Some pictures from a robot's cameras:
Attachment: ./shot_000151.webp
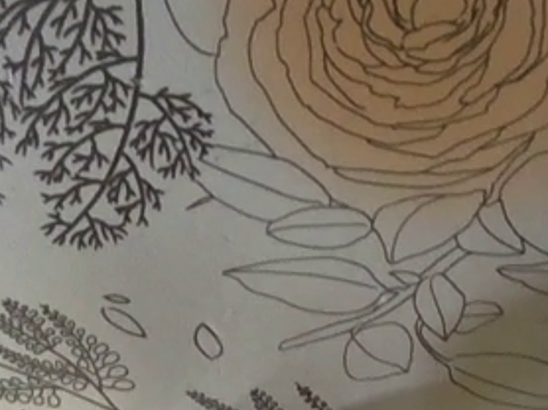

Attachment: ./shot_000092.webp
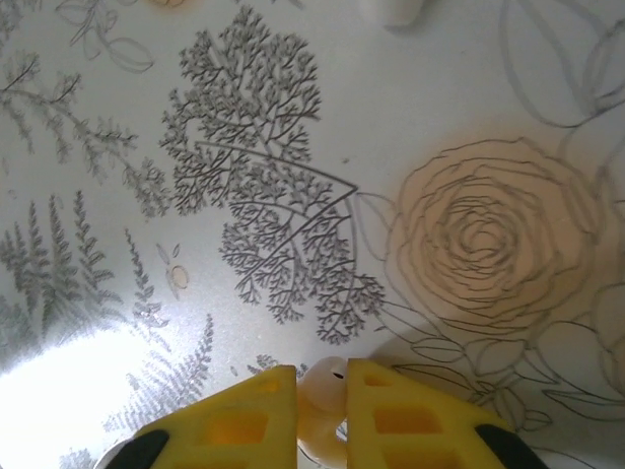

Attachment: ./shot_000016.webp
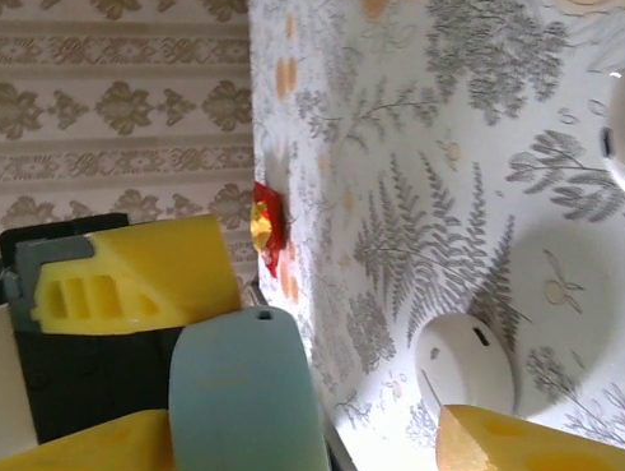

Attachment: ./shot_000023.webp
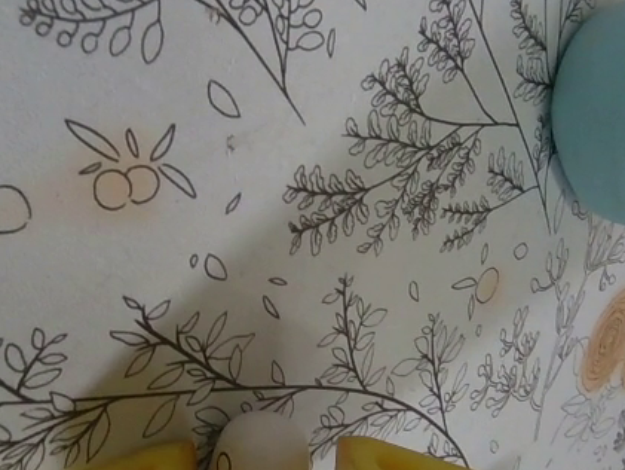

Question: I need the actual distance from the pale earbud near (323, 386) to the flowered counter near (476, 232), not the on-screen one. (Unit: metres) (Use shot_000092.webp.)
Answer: 0.050 m.

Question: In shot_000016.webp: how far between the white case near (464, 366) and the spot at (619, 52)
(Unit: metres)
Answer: 0.110 m.

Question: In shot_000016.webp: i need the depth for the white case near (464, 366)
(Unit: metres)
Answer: 0.180 m.

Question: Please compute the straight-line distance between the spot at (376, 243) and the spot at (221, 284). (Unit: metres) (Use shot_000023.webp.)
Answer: 0.033 m.

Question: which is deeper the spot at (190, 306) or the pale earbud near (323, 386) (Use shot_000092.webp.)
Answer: The spot at (190, 306).

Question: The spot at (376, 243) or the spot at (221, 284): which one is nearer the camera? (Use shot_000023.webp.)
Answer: The spot at (221, 284).

